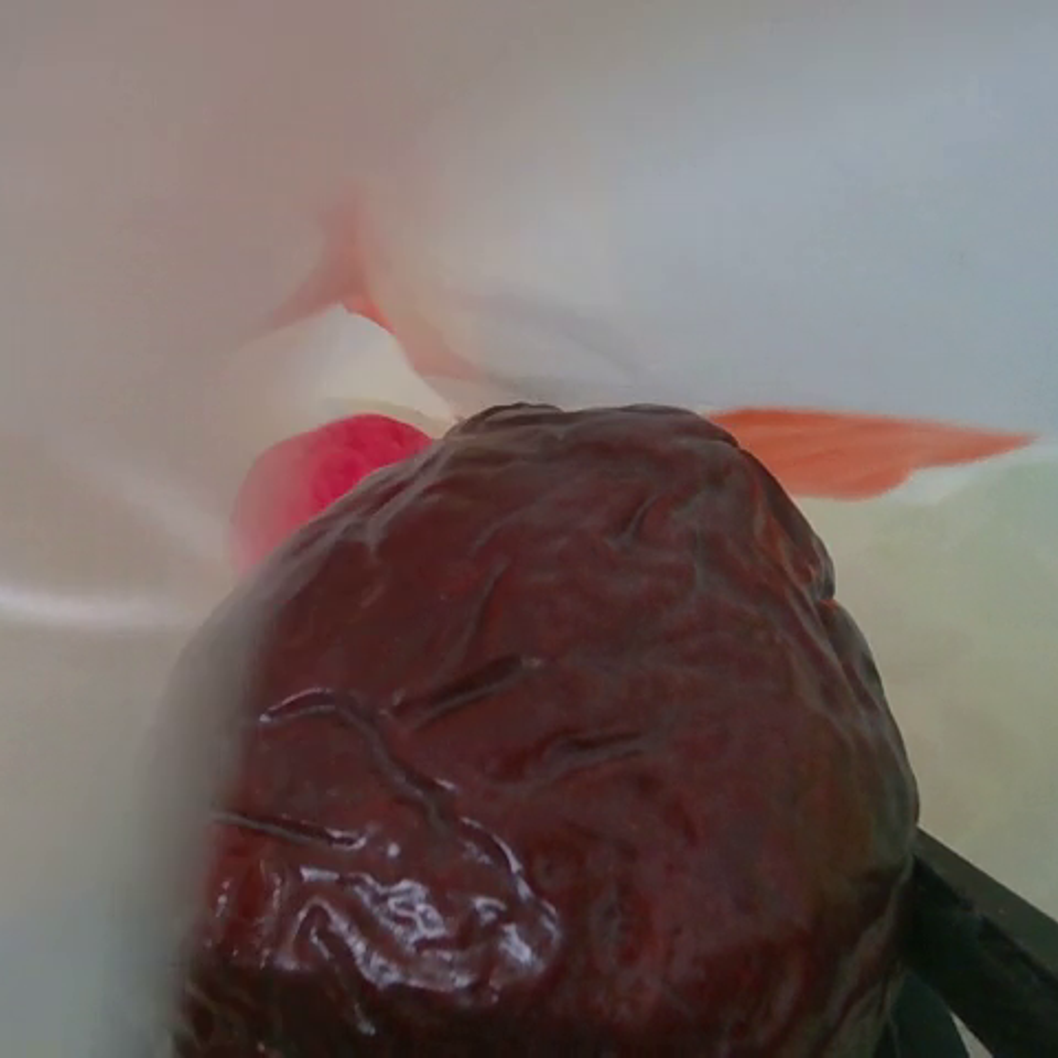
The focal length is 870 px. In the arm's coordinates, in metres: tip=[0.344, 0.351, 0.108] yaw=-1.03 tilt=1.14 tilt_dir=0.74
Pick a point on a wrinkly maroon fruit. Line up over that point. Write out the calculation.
Wrinkly maroon fruit: pixel (569, 794)
Going straight down, the gripper lands at: (511, 845)
Offset right in the picture ≈ 0.015 m
Offset up in the picture ≈ -0.004 m
Picture right, in the arm's axes = (cos(yaw), sin(yaw)) = (cos(-1.03), sin(-1.03)) = (0.515, -0.857)
Picture up, in the arm's axes = (-sin(yaw), cos(yaw)) = (0.857, 0.515)
Move = offset right × picture right + offset up × picture up = 0.015 × (0.515, -0.857) + (-0.004) × (0.857, 0.515) = (0.004, -0.015) m
Goal = tip + move = (0.344, 0.351) + (0.004, -0.015) = (0.348, 0.336) m
Distance to move = √(0.004² + (-0.015)²) = 0.016 m
Lined up before the move (within 0.02 m)? 0.016 < 0.02, so yes
